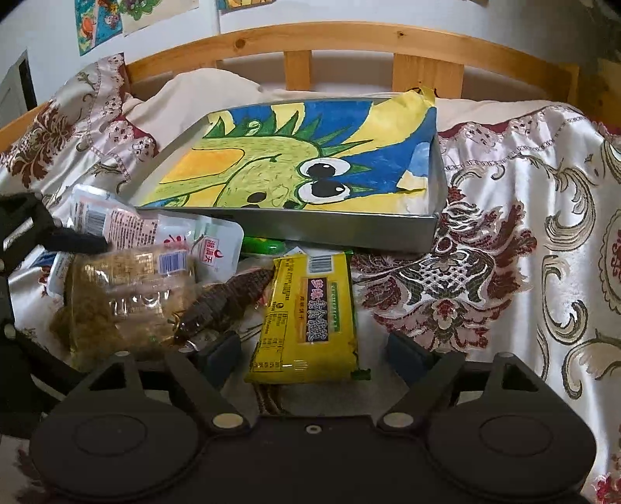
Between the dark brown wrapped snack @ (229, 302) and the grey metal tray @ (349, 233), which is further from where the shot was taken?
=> The grey metal tray is farther.
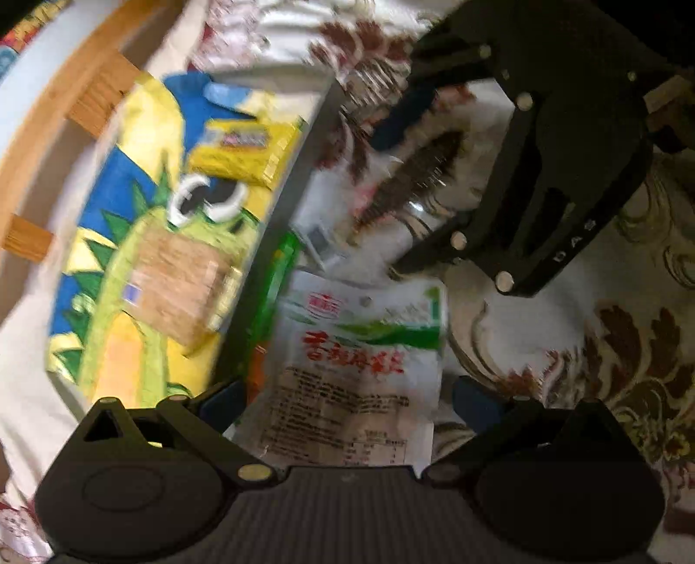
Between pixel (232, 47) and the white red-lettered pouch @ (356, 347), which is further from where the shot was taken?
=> Pixel (232, 47) is farther.
